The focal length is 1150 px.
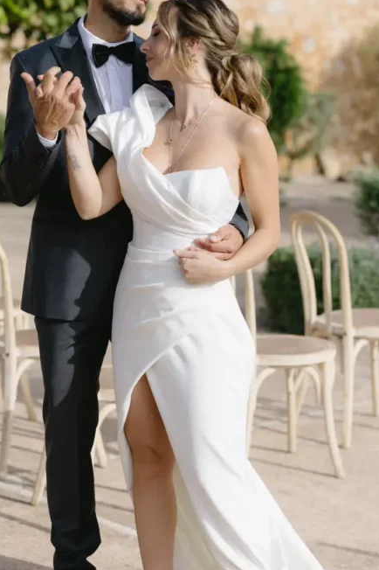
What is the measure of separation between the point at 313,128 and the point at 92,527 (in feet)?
48.3

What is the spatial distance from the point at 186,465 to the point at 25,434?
225cm

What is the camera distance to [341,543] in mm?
3774

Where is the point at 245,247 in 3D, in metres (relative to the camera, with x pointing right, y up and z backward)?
(0.14, 0.09, -2.94)

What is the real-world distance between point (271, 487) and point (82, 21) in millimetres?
1976

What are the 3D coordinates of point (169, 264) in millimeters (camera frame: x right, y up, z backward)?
(-50, 52, -2920)

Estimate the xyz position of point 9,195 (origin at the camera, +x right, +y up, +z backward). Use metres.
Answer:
(-0.49, 0.24, -3.11)

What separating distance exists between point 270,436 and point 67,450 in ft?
6.69

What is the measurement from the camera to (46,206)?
3109 millimetres

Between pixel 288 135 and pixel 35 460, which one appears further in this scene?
pixel 288 135

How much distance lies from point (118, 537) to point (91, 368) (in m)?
0.91

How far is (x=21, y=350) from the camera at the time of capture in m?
4.45

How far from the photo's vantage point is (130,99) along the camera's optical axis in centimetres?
311

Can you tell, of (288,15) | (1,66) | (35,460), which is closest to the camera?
(35,460)

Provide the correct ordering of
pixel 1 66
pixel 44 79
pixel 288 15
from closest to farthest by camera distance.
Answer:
pixel 44 79, pixel 1 66, pixel 288 15

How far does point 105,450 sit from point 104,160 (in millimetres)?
2037

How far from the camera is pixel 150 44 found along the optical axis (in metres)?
2.93

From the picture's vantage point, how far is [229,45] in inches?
116

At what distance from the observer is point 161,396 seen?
292 cm

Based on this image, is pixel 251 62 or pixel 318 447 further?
pixel 318 447

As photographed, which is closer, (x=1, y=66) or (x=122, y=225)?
(x=122, y=225)

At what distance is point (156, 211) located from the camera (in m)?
2.90

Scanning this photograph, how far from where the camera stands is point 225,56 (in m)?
2.95
